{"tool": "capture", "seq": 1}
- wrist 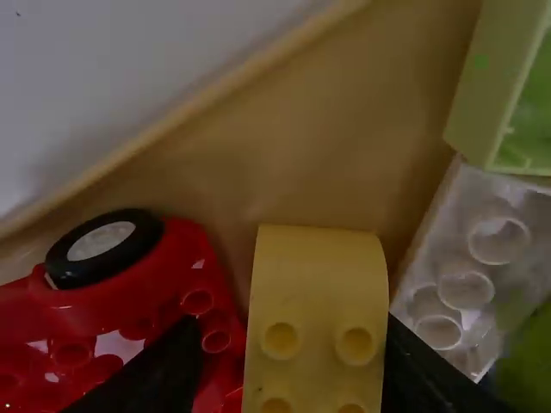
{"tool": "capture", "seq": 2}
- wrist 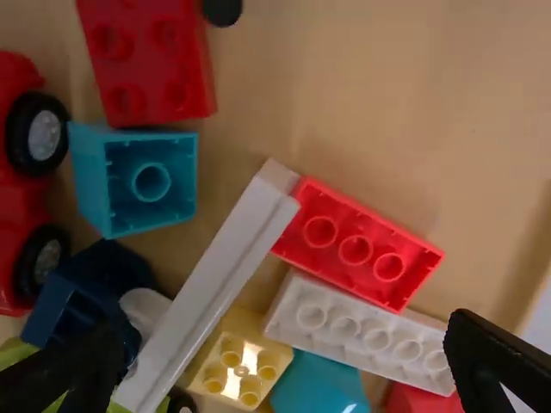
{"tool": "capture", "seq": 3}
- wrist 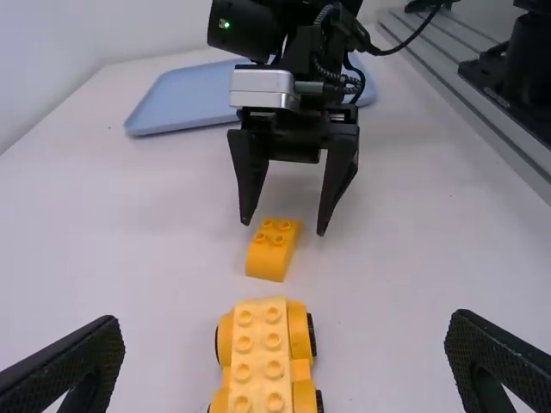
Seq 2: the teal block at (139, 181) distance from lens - 11.2 cm
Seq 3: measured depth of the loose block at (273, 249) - 26.3 cm
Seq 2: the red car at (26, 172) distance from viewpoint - 10.7 cm
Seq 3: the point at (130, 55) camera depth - 83.5 cm
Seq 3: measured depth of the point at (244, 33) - 26.2 cm
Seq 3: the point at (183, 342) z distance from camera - 23.6 cm
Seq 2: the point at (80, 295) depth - 11.3 cm
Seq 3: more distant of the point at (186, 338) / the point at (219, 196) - The point at (219, 196)
